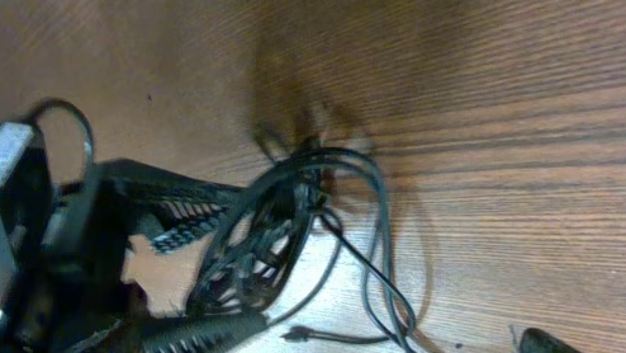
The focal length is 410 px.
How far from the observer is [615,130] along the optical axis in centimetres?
13.9

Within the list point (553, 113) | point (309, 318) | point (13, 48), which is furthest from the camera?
point (13, 48)

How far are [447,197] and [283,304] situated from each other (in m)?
0.183

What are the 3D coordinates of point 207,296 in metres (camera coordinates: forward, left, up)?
(0.211, 0.054, -0.062)

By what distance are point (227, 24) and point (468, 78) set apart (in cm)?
14.4

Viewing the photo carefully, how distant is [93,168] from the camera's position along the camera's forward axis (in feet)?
0.740

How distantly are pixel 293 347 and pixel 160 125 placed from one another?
21.3cm

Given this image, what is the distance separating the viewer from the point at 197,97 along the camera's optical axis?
289mm

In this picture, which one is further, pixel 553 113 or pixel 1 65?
pixel 1 65

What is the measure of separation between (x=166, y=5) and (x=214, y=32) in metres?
0.047

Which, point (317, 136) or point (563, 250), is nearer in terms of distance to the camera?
point (563, 250)

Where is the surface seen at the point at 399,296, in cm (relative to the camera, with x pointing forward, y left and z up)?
(23.7, -5.1, -7.0)

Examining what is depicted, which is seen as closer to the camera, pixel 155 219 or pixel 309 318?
pixel 155 219

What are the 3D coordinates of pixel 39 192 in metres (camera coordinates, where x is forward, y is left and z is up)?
(0.178, 0.115, -0.007)

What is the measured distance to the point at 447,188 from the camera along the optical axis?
191 millimetres

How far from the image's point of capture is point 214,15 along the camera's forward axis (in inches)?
9.69

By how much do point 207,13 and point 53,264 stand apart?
0.521ft

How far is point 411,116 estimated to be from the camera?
189 millimetres

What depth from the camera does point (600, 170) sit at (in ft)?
0.481

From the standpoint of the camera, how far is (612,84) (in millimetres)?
135

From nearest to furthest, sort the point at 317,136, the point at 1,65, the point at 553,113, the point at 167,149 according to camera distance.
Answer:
the point at 553,113 → the point at 317,136 → the point at 167,149 → the point at 1,65

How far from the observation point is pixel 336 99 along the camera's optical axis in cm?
21.3

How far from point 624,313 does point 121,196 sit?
244mm
